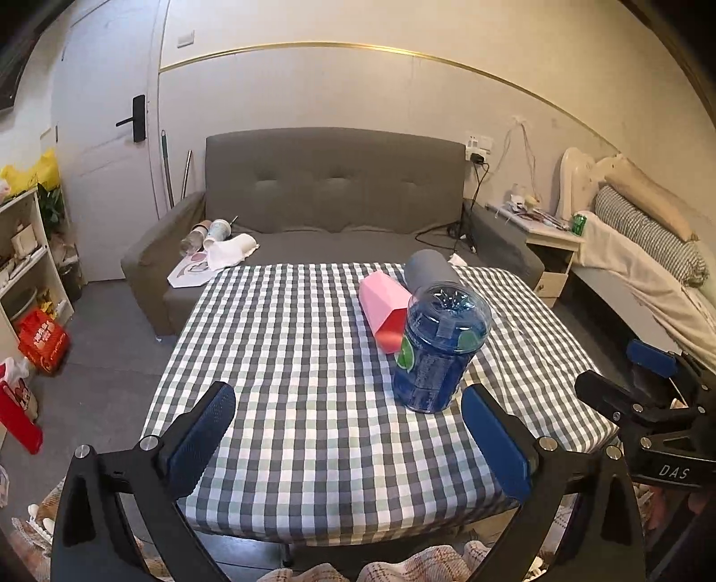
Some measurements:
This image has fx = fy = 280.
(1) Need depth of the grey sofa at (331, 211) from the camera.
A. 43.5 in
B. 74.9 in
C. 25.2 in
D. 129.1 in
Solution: A
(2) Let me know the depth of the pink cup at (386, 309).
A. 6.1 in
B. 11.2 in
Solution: B
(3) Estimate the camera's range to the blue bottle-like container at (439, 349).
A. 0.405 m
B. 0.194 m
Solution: B
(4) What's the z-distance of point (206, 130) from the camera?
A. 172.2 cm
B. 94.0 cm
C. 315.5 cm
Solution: B
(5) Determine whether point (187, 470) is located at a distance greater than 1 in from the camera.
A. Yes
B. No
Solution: A
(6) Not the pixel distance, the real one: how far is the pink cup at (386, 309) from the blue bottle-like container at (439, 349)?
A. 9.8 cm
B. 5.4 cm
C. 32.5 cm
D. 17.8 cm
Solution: A
